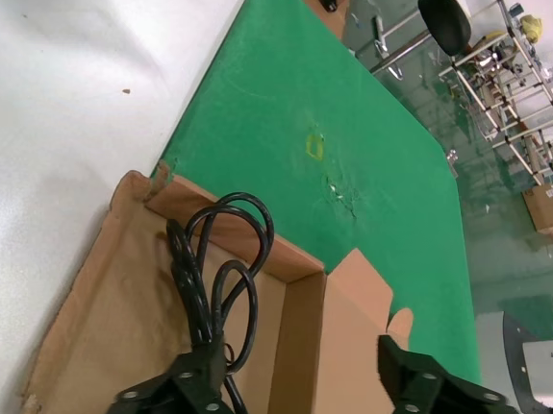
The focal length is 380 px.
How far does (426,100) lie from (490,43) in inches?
41.55

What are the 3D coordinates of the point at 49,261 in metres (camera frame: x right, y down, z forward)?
(-0.162, 0.039, 0.266)

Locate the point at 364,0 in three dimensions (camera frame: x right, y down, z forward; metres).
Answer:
(0.763, -1.806, 3.260)

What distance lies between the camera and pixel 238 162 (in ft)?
1.365

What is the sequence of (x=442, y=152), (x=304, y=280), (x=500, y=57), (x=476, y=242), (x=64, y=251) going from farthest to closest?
(x=500, y=57) → (x=476, y=242) → (x=442, y=152) → (x=304, y=280) → (x=64, y=251)

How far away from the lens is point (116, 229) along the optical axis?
10.65 inches

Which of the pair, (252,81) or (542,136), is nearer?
(252,81)

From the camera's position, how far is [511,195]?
4173 mm

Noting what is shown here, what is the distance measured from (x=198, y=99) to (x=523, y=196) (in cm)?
505.0

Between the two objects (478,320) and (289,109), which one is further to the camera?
(478,320)

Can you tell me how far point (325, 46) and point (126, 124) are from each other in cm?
43.7

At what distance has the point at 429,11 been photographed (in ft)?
6.172

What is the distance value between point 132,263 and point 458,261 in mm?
616

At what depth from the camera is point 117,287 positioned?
283 mm

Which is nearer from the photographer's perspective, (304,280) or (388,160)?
(304,280)

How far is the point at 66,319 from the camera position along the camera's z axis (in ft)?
0.724

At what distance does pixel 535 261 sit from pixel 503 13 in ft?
8.224

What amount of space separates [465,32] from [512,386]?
1.768 metres

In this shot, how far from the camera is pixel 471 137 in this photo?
4.034 metres

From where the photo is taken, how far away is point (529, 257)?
12.310 feet

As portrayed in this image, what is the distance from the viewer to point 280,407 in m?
0.328

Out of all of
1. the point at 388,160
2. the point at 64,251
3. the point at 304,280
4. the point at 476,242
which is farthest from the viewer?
the point at 476,242

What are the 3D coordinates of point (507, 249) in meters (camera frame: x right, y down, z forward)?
(2.152, 0.395, 3.488)
